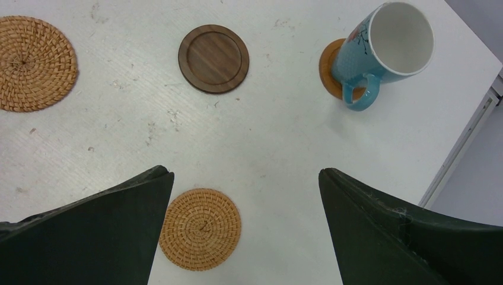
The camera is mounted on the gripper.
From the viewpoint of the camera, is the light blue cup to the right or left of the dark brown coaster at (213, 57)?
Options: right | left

right

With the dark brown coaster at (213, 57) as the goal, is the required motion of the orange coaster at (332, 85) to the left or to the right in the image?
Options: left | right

left

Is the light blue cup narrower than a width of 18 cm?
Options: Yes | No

Yes

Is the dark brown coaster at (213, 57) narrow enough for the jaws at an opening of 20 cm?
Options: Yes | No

Yes

